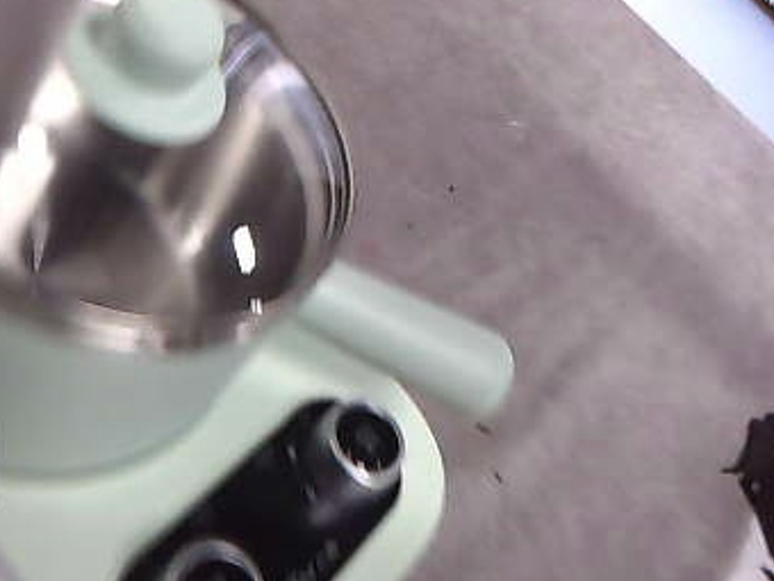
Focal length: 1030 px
Estimate how far the lid @ [76, 124] sits to the left or right of the gripper tips. (in mm)
Answer:
Left 83 mm
Suppose you drive the end effector forward by 90 mm. Would you still come up short of the lid @ [76, 124]?
Answer:
Yes
